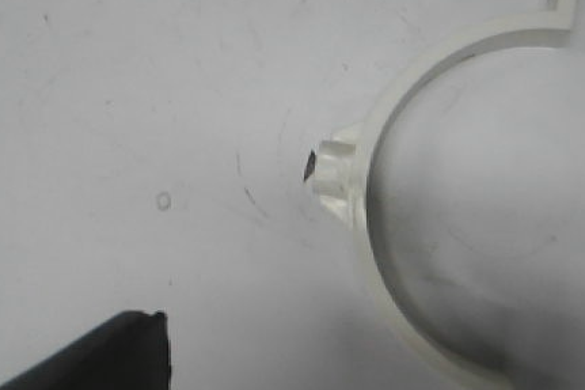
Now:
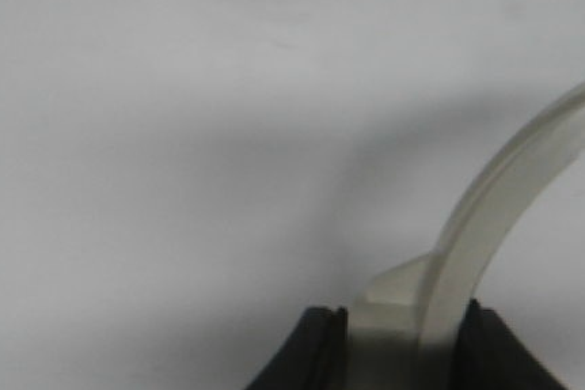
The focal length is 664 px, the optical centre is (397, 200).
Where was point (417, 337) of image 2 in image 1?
moved
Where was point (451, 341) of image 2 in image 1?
moved
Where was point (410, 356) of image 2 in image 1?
moved
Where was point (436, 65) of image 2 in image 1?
out of view
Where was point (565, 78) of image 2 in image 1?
out of view
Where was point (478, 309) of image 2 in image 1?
on the gripper
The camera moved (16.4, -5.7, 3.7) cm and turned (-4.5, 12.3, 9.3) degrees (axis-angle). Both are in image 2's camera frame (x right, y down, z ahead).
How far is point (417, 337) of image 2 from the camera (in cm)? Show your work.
Same point in image 1: it moved, so can't triangulate
Estimated depth ≈ 11.7 cm
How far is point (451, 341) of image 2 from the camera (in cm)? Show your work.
Same point in image 1: it moved, so can't triangulate
Estimated depth ≈ 11.5 cm
